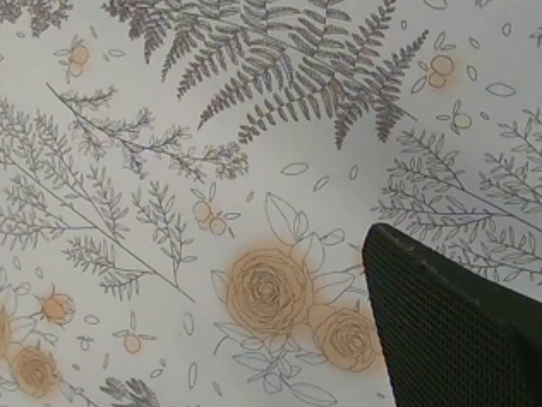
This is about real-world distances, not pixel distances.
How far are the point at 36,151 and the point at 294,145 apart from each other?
0.464 ft

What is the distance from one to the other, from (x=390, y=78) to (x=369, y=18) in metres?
0.028

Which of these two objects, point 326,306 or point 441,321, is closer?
point 441,321

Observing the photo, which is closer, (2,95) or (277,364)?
(277,364)

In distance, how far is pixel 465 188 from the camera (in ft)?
0.942

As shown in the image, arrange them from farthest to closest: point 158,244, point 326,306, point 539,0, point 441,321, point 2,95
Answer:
point 2,95 > point 158,244 > point 326,306 > point 539,0 > point 441,321

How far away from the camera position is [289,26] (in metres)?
0.304

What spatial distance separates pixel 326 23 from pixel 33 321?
0.710 ft

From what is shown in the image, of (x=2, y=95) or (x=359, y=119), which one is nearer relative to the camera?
(x=359, y=119)

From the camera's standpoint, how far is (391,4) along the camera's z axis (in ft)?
0.953

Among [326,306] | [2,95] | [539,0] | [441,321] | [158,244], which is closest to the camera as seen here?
[441,321]

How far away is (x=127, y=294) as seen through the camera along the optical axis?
0.336 metres

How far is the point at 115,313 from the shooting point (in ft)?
1.113

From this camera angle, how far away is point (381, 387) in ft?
0.991

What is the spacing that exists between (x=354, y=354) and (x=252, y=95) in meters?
0.123

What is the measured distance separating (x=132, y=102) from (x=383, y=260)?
0.712 ft

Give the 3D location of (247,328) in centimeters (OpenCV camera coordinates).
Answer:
(-1.1, 5.7, 31.8)

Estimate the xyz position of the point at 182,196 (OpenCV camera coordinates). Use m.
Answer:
(-0.043, -0.003, 0.324)

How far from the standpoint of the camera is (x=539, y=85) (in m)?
0.277

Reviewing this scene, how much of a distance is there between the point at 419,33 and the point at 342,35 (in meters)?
0.032

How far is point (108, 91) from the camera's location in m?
0.333

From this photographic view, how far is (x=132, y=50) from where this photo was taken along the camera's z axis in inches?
12.92

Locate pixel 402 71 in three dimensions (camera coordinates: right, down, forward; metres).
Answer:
(0.055, -0.056, 0.291)
